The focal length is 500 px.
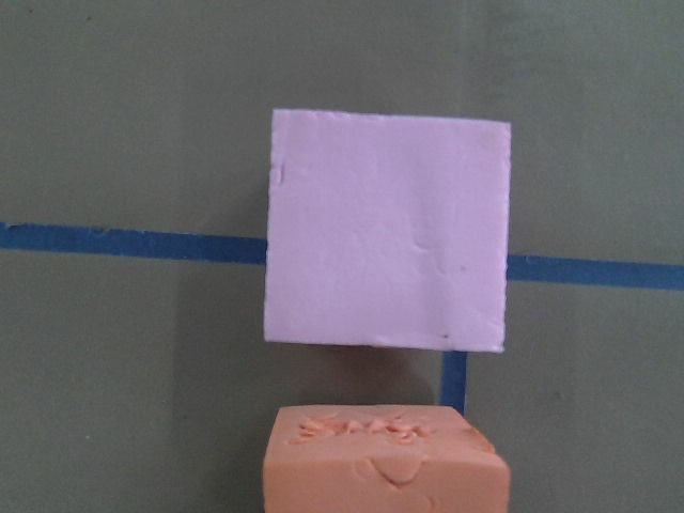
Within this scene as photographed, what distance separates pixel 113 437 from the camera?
0.594 ft

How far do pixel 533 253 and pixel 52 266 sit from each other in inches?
7.05

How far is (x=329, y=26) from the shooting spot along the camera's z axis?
0.186 m

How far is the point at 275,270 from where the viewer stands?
0.412ft

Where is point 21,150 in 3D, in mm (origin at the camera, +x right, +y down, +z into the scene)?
(-116, -39, 179)

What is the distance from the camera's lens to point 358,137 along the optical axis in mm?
127

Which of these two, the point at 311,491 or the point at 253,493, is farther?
the point at 253,493

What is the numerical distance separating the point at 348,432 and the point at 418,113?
11.8 centimetres

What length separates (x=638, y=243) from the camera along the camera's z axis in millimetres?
193

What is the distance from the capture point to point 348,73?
0.186 metres

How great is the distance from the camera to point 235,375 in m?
0.184

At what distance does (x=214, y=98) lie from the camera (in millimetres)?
184

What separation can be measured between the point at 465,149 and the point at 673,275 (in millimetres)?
123

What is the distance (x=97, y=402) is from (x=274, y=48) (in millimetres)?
146

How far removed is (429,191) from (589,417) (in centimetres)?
12.5

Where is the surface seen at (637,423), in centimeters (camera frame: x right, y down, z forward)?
(11.5, 6.5, 19.3)

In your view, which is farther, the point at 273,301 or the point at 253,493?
the point at 253,493

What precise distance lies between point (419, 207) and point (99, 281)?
0.402 ft

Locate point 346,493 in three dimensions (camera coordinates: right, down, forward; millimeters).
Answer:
(1, 56, 119)

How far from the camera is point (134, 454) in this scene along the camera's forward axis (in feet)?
0.596

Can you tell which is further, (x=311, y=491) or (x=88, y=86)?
(x=88, y=86)
